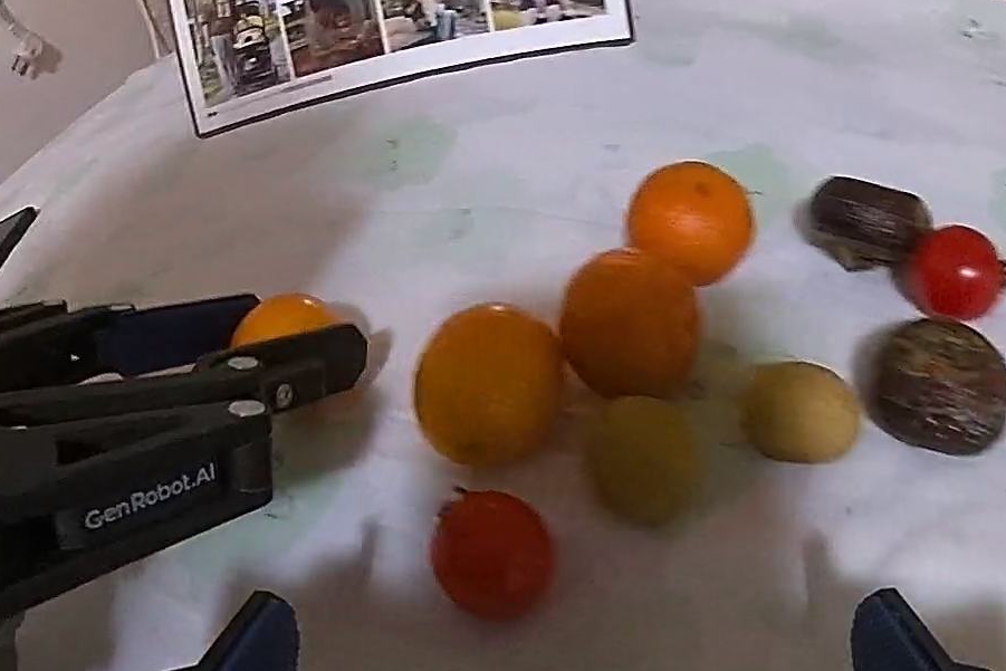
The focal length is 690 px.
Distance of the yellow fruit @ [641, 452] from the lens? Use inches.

About 5.8 in from the camera.

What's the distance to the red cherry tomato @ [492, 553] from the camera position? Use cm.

Roughly 13.7 cm from the viewpoint.

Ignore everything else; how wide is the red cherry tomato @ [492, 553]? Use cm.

Around 2.6 cm, I'd say.

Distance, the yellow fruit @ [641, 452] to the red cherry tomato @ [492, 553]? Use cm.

Around 3.9 cm, point to point.

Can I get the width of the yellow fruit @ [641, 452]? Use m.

That'd be about 0.025 m.

